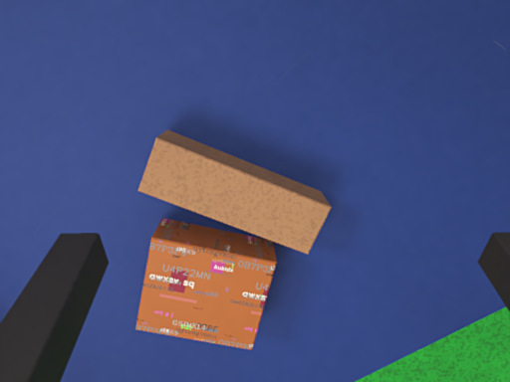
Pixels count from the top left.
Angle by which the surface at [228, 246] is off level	90°
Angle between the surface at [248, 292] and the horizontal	0°
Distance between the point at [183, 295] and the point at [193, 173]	3.0 inches
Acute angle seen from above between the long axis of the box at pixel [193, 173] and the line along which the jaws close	23°
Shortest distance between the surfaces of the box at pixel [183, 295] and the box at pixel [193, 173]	0.5 inches
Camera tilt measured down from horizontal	73°
